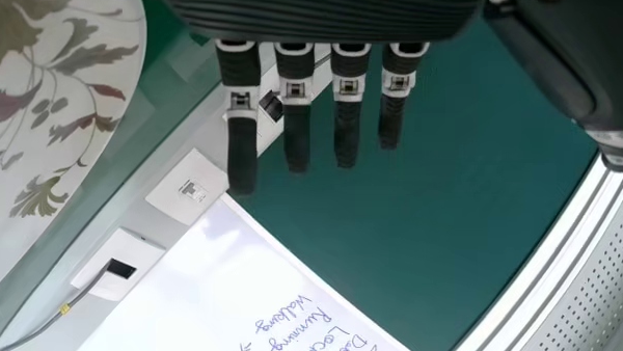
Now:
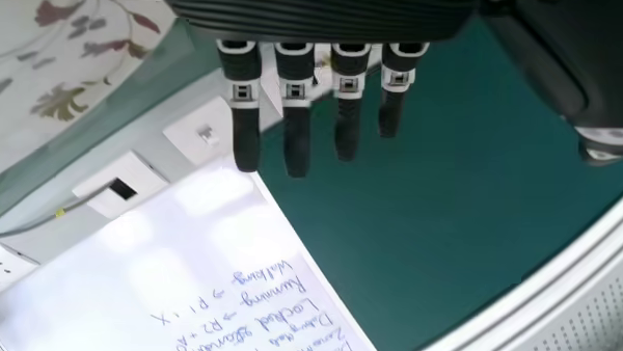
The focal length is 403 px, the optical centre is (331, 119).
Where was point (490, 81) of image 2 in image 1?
[452, 65]
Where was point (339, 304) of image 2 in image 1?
[367, 322]
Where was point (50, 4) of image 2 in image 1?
[6, 95]
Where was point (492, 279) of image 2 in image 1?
[508, 254]
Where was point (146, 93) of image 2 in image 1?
[120, 166]
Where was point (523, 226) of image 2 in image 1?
[523, 195]
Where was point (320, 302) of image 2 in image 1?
[348, 326]
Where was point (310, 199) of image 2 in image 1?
[310, 228]
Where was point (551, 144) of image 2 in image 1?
[527, 109]
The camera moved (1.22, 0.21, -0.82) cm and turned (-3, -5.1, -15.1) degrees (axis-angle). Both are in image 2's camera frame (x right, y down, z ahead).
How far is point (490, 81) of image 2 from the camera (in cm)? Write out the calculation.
Same point in image 1: (452, 65)
Lens distortion: too large to triangulate
Estimated depth: about 54.3 cm
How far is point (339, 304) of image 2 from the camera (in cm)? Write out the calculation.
Same point in image 1: (367, 322)
Lens distortion: too large to triangulate
Estimated depth: about 49.0 cm
